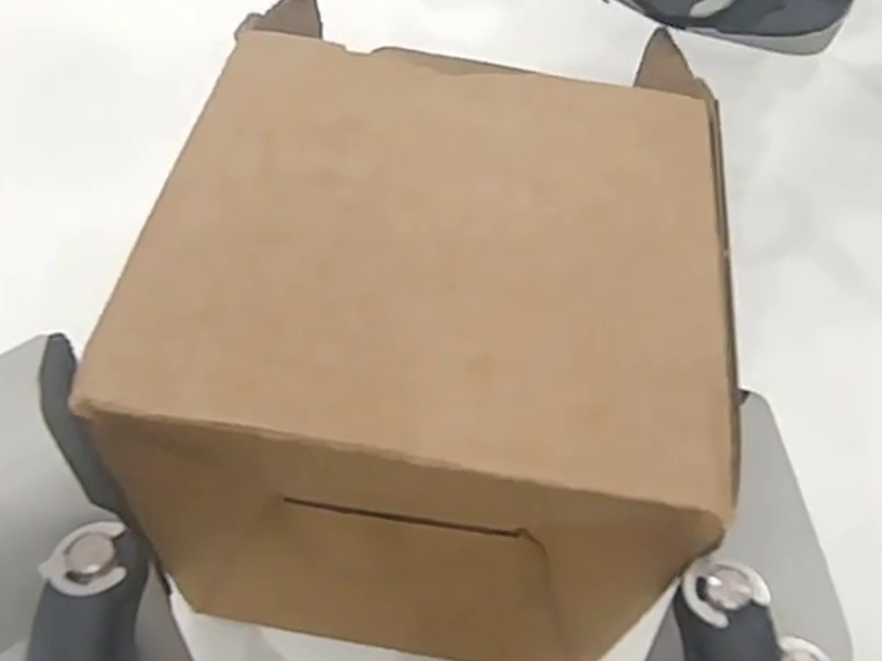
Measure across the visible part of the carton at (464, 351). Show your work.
True size ≈ 8.1 cm
Opposite edges: (95, 328), (736, 369)
Apparent size = √((736 - 95)² + (369 - 328)²) = 642 px
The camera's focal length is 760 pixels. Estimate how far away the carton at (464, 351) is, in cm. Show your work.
Distance from the camera = focal length · true size / apparent size = 760 · 8.1 / 642 = 9.6 cm
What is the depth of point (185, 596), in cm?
14.5
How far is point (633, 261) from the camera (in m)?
0.104
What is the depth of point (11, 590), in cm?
8.3
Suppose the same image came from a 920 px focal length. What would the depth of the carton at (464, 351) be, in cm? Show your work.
Distance from the camera = focal length · true size / apparent size = 920 · 8.1 / 642 = 11.6 cm
